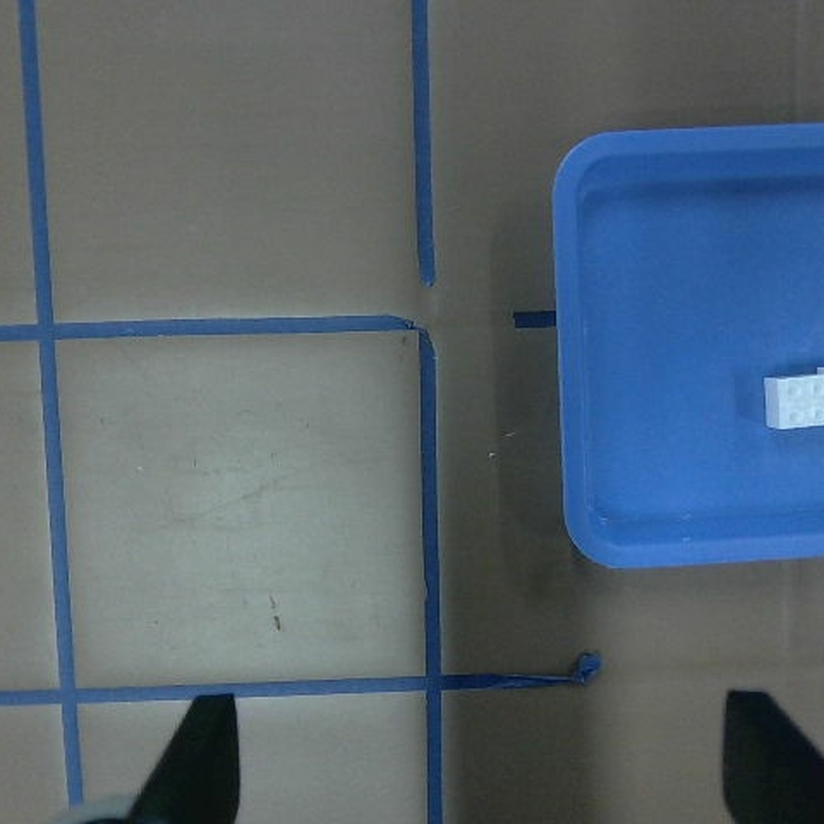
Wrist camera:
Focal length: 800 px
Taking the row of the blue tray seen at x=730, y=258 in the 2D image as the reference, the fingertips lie below it.
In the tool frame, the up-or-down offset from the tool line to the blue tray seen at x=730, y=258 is 11.8cm up.
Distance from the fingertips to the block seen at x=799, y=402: 41.2cm.
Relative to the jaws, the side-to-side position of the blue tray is 18.2cm to the right.
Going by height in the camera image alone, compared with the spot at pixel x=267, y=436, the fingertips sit lower.
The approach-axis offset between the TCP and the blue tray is 36.8cm.
